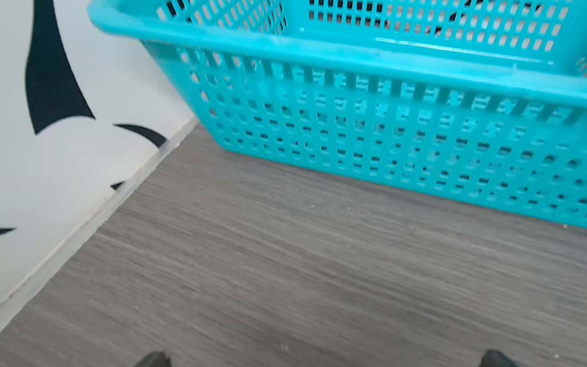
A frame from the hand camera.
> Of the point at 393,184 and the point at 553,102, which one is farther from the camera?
The point at 393,184 is the farther one.
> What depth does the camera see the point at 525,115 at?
Close to 13.6 centimetres.
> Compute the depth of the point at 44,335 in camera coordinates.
Looks like 17.5 centimetres.
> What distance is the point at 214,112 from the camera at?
Somewhere near 22.1 centimetres.
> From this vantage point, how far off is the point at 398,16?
Roughly 34.4 centimetres from the viewpoint.
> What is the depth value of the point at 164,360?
Close to 9.5 centimetres.
